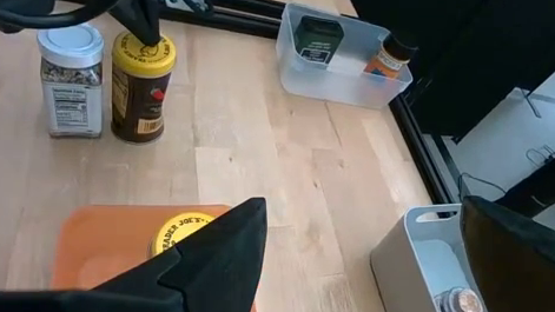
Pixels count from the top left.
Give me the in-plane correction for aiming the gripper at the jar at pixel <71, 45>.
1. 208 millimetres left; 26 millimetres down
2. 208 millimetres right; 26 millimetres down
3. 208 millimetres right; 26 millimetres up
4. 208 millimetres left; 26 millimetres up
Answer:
4
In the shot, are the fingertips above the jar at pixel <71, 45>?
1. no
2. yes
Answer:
1
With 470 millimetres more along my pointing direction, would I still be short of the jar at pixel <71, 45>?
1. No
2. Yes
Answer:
1
